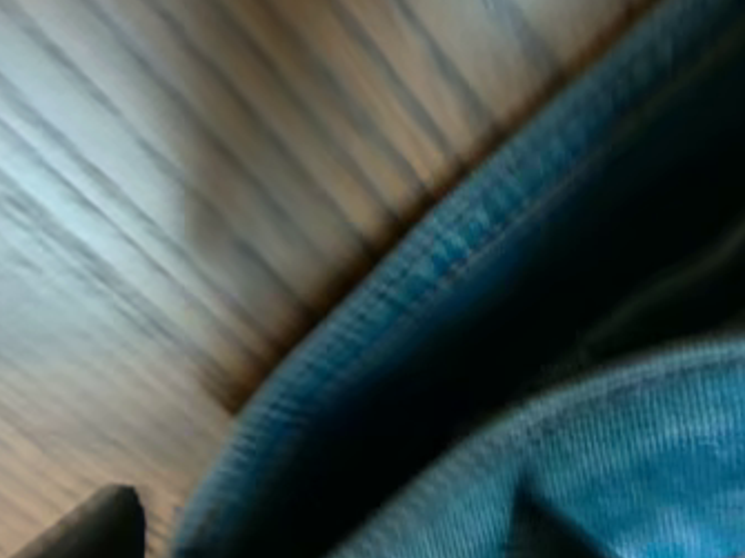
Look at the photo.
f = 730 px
Q: How far is the jeans at (734, 507) laterally from where the fingertips are? Report lengths in m.
A: right 0.06 m
Q: Range to the jeans at (734, 507)? Report lengths in m.
A: around 0.11 m
